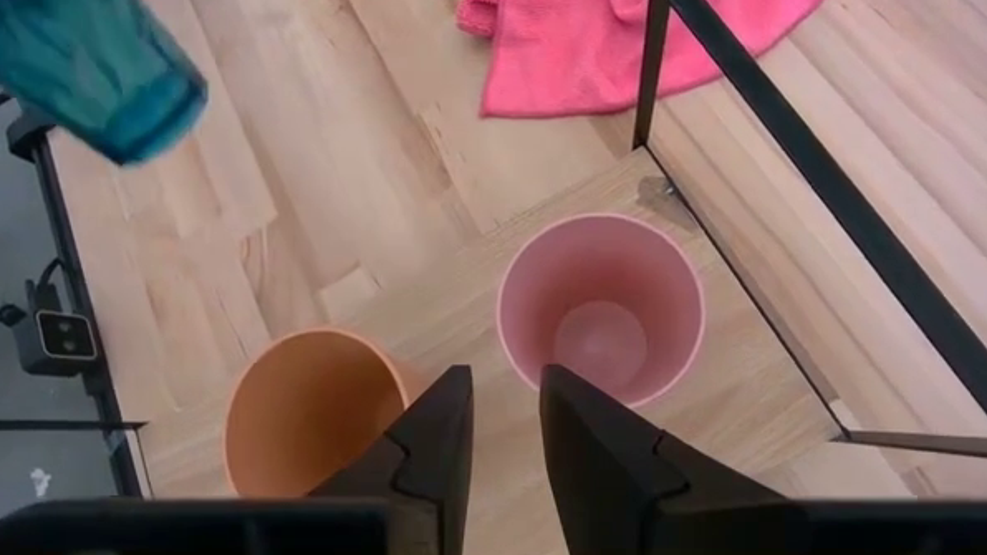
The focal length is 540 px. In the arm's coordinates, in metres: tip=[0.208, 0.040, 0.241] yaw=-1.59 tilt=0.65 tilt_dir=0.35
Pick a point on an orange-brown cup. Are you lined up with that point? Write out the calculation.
Orange-brown cup: pixel (325, 390)
Where the gripper would land if it went straight down: (583, 414)
Gap right in the picture: about -0.123 m
Gap up in the picture: about 0.010 m
Picture right, in the arm's axes = (cos(yaw), sin(yaw)) = (cos(-1.59), sin(-1.59)) = (-0.019, -1.000)
Picture up, in the arm's axes = (-sin(yaw), cos(yaw)) = (1.000, -0.019)
Move = gap right * picture right + gap up * picture up = -0.123 * (-0.019, -1.000) + 0.010 * (1.000, -0.019) = (0.012, 0.123) m
Target = tip + move = (0.208, 0.040) + (0.012, 0.123) = (0.220, 0.163) m
Distance to move = sqrt(0.012^2 + 0.123^2) = 0.124 m
Lined up (within 0.02 m)? 0.124 >= 0.02, so no
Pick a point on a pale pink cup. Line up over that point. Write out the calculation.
Pale pink cup: pixel (601, 313)
Where the gripper would land if it went straight down: (583, 414)
Gap right in the picture: about 0.015 m
Gap up in the picture: about 0.057 m
Picture right, in the arm's axes = (cos(yaw), sin(yaw)) = (cos(-1.59), sin(-1.59)) = (-0.019, -1.000)
Picture up, in the arm's axes = (-sin(yaw), cos(yaw)) = (1.000, -0.019)
Move = gap right * picture right + gap up * picture up = 0.015 * (-0.019, -1.000) + 0.057 * (1.000, -0.019) = (0.057, -0.016) m
Target = tip + move = (0.208, 0.040) + (0.057, -0.016) = (0.265, 0.024) m
Distance to move = sqrt(0.057^2 + (-0.016)^2) = 0.059 m
Lined up to begin with (within 0.02 m)? 0.059 >= 0.02, so no
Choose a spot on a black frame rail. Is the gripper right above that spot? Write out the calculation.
Black frame rail: pixel (943, 325)
Where the gripper would land if it went straight down: (583, 414)
Gap right in the picture: about 0.113 m
Gap up in the picture: about 0.021 m
Picture right, in the arm's axes = (cos(yaw), sin(yaw)) = (cos(-1.59), sin(-1.59)) = (-0.019, -1.000)
Picture up, in the arm's axes = (-sin(yaw), cos(yaw)) = (1.000, -0.019)
Move = gap right * picture right + gap up * picture up = 0.113 * (-0.019, -1.000) + 0.021 * (1.000, -0.019) = (0.019, -0.113) m
Target = tip + move = (0.208, 0.040) + (0.019, -0.113) = (0.227, -0.073) m
Distance to move = sqrt(0.019^2 + (-0.113)^2) = 0.115 m
Lined up (within 0.02 m)? 0.115 >= 0.02, so no
